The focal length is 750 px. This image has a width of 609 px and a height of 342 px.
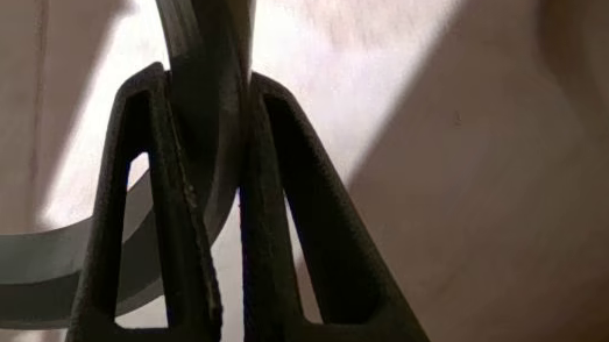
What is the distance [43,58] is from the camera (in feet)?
1.038

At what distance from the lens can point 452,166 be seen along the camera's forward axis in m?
0.471

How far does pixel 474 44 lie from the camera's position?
394 millimetres

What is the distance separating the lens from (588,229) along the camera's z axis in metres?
0.565

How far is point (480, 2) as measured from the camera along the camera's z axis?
1.222 feet

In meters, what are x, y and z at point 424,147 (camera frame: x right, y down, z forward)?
(0.064, -0.014, 0.449)

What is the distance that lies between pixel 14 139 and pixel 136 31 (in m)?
0.088

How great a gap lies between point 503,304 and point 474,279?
5.5 centimetres

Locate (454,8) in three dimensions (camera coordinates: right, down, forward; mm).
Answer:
(68, -77, 370)

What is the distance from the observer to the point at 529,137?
465mm

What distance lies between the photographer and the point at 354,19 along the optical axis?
1.167 ft

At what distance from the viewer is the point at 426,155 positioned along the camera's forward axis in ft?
1.493

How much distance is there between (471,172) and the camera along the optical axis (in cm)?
48.1

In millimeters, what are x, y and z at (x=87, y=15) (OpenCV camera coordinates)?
(-91, -65, 305)
